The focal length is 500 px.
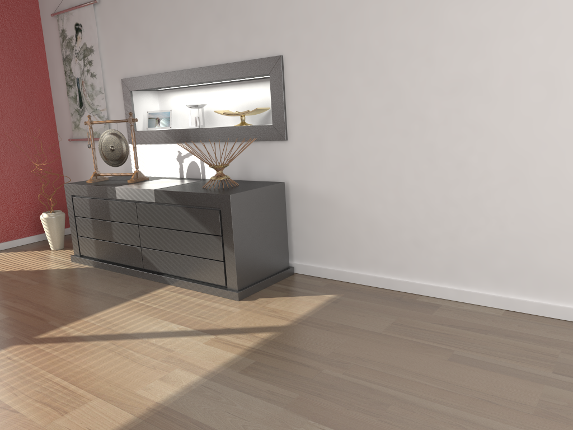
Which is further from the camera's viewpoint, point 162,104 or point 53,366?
point 162,104

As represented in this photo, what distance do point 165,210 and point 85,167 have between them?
6.04ft

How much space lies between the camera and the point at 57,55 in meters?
4.44

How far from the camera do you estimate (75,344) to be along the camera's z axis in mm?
2372

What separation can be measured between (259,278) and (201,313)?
45 cm

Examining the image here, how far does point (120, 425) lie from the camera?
171 cm

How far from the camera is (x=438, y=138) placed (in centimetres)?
253

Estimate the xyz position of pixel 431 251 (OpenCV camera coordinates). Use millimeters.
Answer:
(780, 195, 2677)

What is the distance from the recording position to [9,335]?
99.0 inches

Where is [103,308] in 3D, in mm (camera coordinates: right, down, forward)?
(-1038, 529, 2820)

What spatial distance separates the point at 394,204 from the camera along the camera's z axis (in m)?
2.75

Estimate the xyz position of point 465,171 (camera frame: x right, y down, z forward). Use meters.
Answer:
(0.90, -0.22, 2.49)

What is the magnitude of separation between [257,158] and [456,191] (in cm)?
132

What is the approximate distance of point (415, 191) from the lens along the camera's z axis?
105 inches

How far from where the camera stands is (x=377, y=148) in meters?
2.75

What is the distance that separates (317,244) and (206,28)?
163 cm

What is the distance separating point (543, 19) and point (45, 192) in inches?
166

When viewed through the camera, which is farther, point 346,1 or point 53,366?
point 346,1

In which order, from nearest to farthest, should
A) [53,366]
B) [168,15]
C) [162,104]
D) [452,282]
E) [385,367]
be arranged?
[385,367] → [53,366] → [452,282] → [168,15] → [162,104]

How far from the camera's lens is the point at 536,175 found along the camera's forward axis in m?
2.30

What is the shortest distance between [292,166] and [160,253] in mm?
1014

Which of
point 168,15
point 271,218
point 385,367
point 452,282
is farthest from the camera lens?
point 168,15

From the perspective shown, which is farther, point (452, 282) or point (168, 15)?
point (168, 15)
